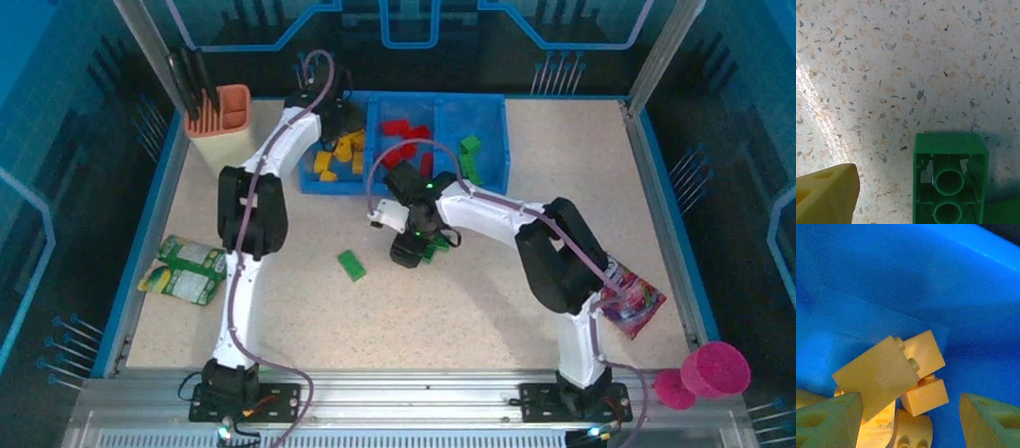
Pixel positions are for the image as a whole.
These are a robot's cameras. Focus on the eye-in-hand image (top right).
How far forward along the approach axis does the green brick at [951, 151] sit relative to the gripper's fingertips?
0.7 cm
